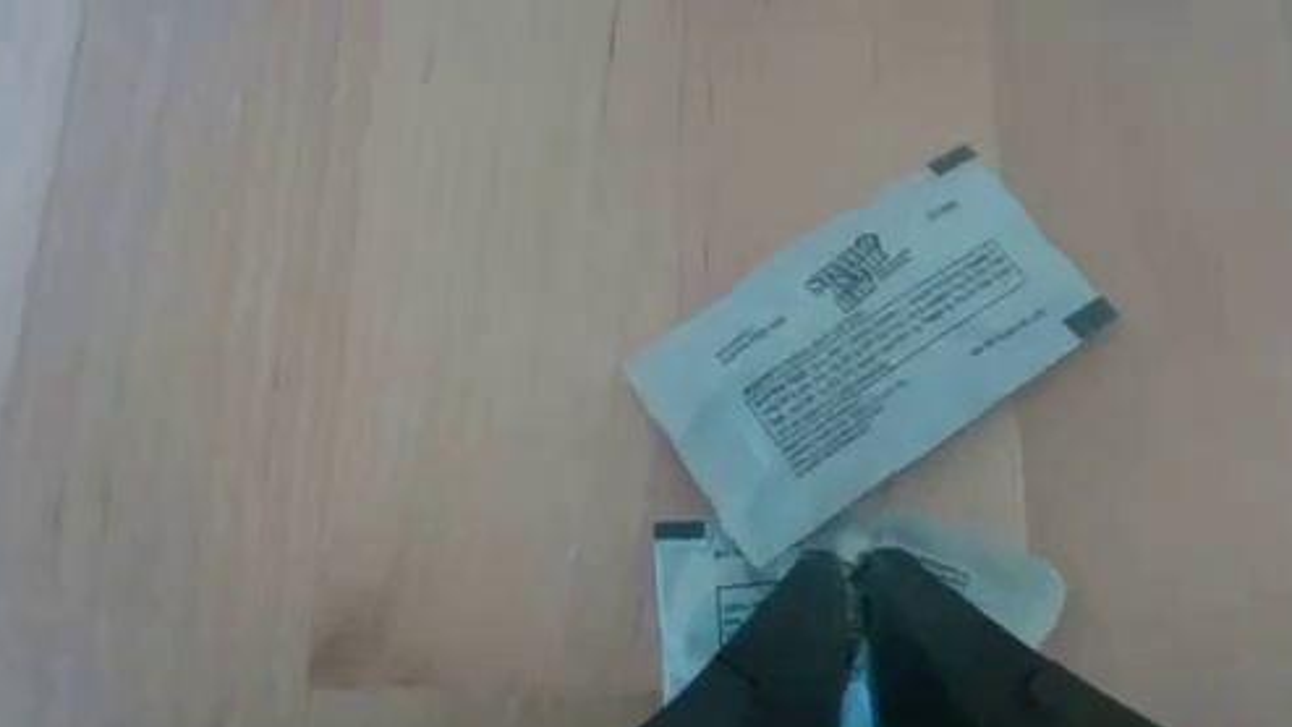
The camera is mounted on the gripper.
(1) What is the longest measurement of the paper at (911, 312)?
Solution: It comes to about 5.7 cm.
